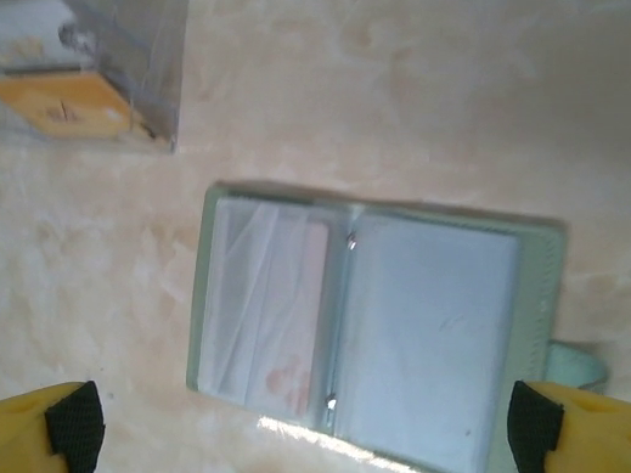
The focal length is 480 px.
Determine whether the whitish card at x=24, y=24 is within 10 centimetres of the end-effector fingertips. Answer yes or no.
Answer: No
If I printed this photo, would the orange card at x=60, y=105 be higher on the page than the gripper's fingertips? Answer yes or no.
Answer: Yes
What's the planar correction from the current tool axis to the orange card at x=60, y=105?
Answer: Left: 12.5 centimetres; up: 2.2 centimetres
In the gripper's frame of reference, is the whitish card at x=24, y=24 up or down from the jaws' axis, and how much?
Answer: Up: 6.1 centimetres
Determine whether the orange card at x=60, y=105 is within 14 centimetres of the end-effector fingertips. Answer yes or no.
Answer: No
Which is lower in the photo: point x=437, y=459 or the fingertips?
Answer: Point x=437, y=459
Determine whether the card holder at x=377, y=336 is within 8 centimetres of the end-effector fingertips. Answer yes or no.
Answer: No
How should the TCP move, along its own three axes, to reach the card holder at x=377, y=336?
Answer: Right: 3.0 centimetres; down: 5.4 centimetres; forward: 8.8 centimetres
